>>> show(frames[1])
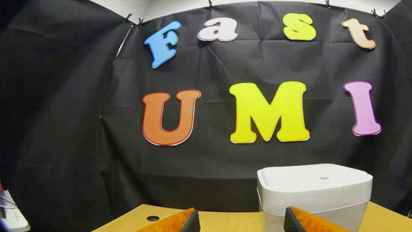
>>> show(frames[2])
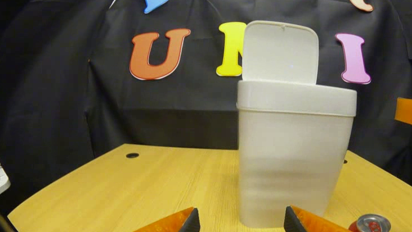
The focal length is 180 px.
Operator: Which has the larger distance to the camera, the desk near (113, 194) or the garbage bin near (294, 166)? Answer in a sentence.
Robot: Between the garbage bin near (294, 166) and the desk near (113, 194), the one that lies farther from the camera is the desk.
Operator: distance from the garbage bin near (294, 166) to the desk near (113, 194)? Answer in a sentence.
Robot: A string stretched from the garbage bin near (294, 166) to the desk near (113, 194) would measure 41.3 cm.
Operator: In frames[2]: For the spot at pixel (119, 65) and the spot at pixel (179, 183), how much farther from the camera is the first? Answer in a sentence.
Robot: The range offset of the spot at pixel (119, 65) beyond the spot at pixel (179, 183) is 32.9 cm.
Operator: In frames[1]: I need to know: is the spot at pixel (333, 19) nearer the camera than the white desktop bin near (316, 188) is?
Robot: No
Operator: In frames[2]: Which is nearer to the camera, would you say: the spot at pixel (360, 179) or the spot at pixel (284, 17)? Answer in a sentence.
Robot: Of the two, the spot at pixel (360, 179) and the spot at pixel (284, 17), the one nearest the camera is the spot at pixel (360, 179).
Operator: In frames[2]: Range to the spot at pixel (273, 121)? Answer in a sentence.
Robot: The distance from the camera to the spot at pixel (273, 121) comes out to 22.2 cm.
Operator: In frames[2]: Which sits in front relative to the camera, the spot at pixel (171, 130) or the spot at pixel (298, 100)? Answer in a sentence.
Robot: Of the spot at pixel (171, 130) and the spot at pixel (298, 100), the shallower in depth is the spot at pixel (298, 100).
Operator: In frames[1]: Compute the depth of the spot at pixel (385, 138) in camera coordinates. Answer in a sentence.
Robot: The distance from the camera to the spot at pixel (385, 138) is 48.8 cm.
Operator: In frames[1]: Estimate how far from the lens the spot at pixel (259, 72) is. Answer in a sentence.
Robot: Measured from the camera, the spot at pixel (259, 72) is 75.4 cm away.
